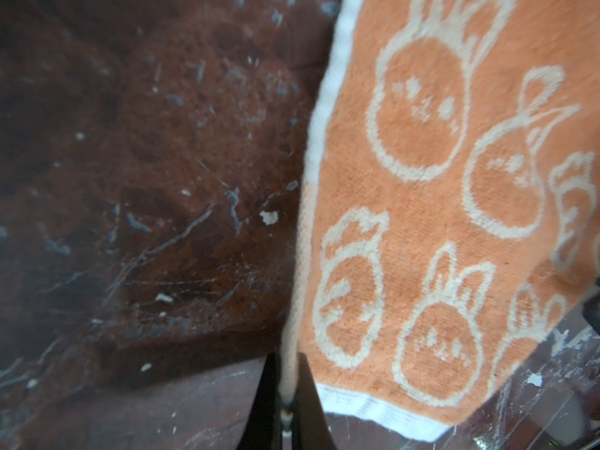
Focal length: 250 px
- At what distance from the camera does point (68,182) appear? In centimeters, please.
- The depth is 6.3 centimeters.
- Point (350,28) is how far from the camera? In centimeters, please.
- Roughly 7.6 centimeters from the viewpoint.
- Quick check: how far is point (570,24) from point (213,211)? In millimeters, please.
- The distance is about 147 millimeters.
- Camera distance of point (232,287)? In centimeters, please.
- Approximately 8.8 centimeters.
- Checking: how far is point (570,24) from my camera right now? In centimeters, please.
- Close to 10.1 centimeters.
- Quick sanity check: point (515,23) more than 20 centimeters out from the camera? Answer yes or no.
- no
